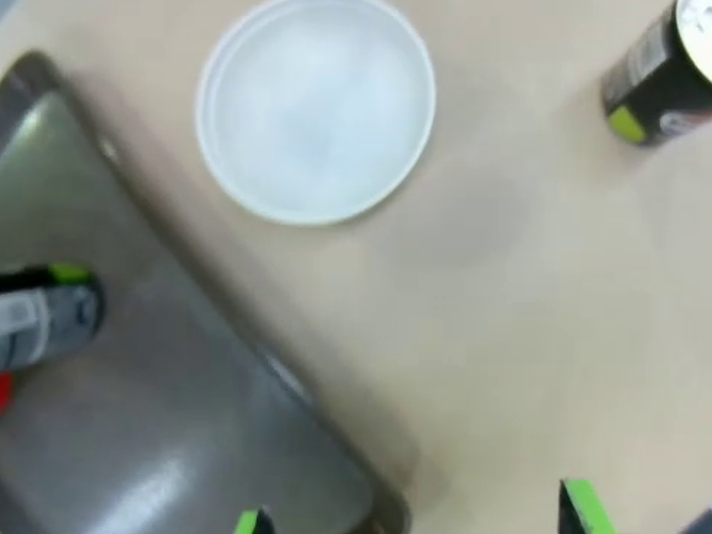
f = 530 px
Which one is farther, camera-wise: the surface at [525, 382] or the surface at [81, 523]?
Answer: surface at [81, 523]
